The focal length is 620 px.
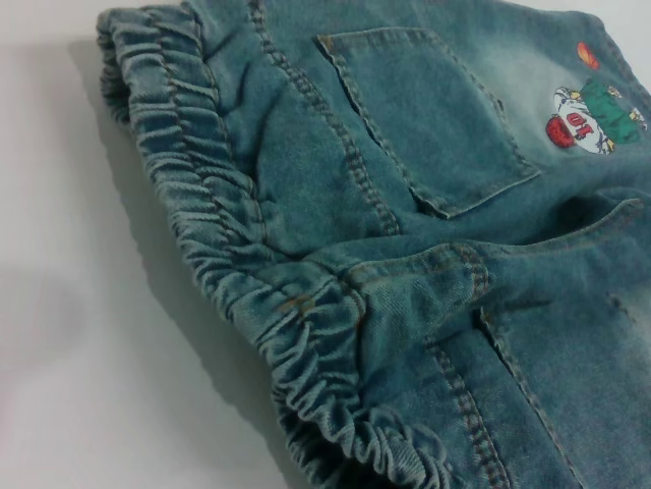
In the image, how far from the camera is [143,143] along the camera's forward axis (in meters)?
0.199

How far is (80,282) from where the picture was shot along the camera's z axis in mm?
202

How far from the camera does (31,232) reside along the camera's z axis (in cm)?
20.1

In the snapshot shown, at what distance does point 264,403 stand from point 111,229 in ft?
0.264

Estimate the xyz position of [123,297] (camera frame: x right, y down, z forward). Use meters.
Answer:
(-0.065, 0.017, 0.207)

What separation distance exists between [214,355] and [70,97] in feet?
0.368

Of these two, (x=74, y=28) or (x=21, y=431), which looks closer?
(x=21, y=431)

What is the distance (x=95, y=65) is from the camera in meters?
0.250

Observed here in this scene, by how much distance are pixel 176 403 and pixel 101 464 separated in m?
0.029

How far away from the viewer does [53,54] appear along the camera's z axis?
0.242m

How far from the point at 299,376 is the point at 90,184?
0.108m

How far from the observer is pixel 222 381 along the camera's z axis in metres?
0.211

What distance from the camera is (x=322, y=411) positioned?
6.70 inches

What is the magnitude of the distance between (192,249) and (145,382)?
4.7 centimetres

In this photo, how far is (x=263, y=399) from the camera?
216 mm

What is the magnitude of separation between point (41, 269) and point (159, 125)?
0.059m

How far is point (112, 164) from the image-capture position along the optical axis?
9.05 inches

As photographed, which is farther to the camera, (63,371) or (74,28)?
(74,28)

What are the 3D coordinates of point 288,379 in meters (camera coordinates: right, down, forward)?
(-0.008, 0.036, 0.170)

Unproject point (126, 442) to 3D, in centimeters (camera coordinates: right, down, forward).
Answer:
(-5.7, 5.8, 18.6)
